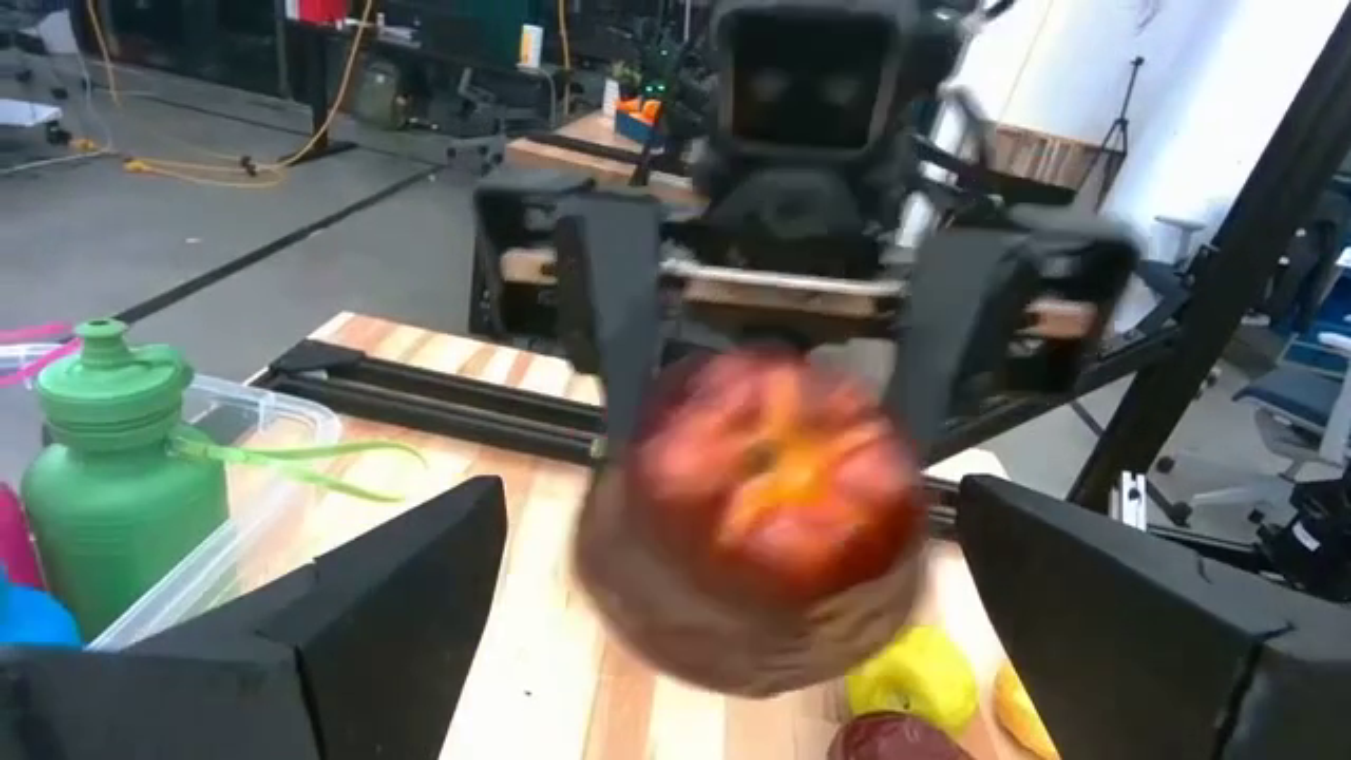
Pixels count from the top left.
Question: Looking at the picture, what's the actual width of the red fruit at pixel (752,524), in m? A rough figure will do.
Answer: about 0.06 m

